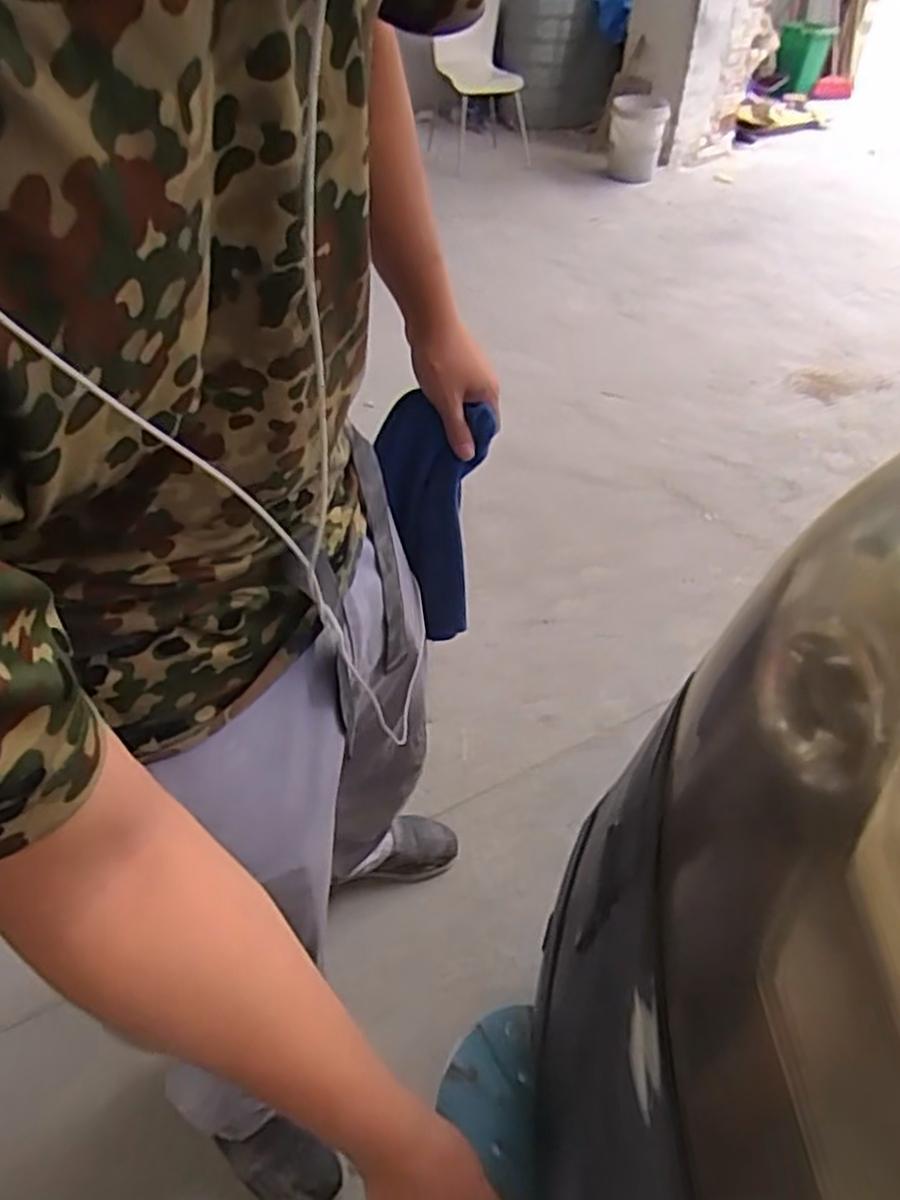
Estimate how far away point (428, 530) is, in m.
0.736
